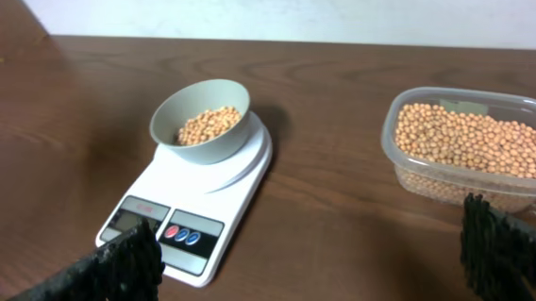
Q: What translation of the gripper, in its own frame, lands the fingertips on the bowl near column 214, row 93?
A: left 11.5 centimeters, then down 5.5 centimeters, then forward 31.9 centimeters
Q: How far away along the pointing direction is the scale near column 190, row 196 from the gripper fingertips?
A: 21.5 centimeters
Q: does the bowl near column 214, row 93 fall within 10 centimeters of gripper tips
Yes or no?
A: no
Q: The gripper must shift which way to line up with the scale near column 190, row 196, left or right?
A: left
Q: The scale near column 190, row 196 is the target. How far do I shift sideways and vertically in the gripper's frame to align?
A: left 12.7 centimeters, then down 14.5 centimeters
